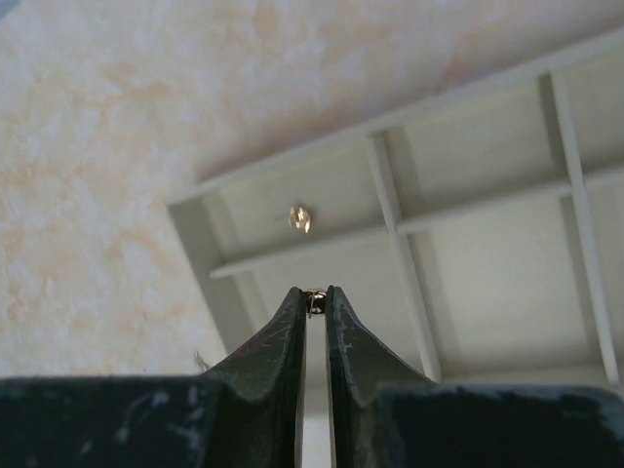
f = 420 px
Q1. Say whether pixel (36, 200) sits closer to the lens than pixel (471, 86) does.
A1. no

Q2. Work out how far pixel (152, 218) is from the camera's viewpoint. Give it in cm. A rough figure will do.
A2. ~26 cm

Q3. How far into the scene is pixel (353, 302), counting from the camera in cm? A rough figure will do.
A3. ~22 cm

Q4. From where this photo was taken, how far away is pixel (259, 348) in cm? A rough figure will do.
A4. ~9 cm

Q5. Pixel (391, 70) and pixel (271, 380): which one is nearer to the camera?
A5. pixel (271, 380)

